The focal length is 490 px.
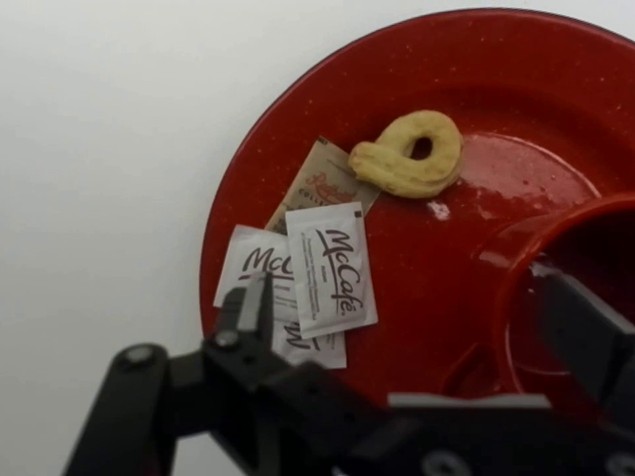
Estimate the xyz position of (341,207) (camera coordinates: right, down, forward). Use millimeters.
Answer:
(12, -15, 246)

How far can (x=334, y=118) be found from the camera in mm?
238

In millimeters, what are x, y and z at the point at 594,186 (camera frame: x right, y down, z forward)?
(134, -25, 236)

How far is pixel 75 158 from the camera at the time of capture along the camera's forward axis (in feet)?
0.911

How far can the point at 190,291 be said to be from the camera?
0.880 ft

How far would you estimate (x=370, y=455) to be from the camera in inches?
2.94

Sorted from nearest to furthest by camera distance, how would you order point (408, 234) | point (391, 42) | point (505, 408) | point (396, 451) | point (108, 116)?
point (396, 451) < point (505, 408) < point (391, 42) < point (408, 234) < point (108, 116)

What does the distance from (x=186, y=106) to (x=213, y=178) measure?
0.142ft

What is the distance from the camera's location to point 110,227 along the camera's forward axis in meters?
0.275

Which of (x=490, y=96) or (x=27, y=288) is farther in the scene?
(x=27, y=288)

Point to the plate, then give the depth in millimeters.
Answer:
[516, 55], 224 millimeters

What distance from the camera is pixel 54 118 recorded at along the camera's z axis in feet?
0.917

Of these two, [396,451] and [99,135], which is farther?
[99,135]

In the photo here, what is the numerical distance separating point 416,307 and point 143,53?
0.205 metres

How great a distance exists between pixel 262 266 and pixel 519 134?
142mm

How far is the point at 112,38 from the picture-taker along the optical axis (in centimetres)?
27.5

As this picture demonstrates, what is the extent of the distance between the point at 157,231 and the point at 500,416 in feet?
0.720

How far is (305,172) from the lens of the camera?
242 millimetres
